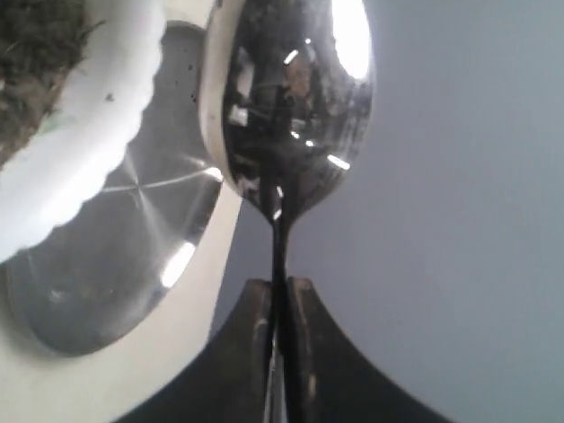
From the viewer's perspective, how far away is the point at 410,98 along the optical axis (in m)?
0.675

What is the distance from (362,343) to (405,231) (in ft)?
0.685

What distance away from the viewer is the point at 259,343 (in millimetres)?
85

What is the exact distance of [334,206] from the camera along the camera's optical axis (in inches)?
29.09

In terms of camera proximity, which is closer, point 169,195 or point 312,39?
point 312,39

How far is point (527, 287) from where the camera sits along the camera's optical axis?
2.200 feet

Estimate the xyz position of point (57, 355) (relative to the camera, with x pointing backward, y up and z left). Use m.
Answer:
(-0.306, -0.097, 0.152)

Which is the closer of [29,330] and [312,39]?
[312,39]

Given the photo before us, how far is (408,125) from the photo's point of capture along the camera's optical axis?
26.87 inches

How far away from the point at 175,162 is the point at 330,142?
242 mm

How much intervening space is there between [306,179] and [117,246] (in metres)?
0.235

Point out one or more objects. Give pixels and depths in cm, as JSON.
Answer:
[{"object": "plate", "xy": [121, 266], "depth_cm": 33.6}, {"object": "white pot", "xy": [94, 130], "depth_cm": 15.2}, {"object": "spoon", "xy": [291, 95], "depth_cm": 11.0}]

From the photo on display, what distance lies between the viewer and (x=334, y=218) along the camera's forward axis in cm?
74.2

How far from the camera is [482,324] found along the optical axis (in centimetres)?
70.0

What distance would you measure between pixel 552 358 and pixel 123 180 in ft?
2.233

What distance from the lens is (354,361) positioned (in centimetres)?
7.9

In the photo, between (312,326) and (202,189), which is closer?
(312,326)

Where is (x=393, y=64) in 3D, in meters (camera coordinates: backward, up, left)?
(-0.674, 0.226, -0.172)
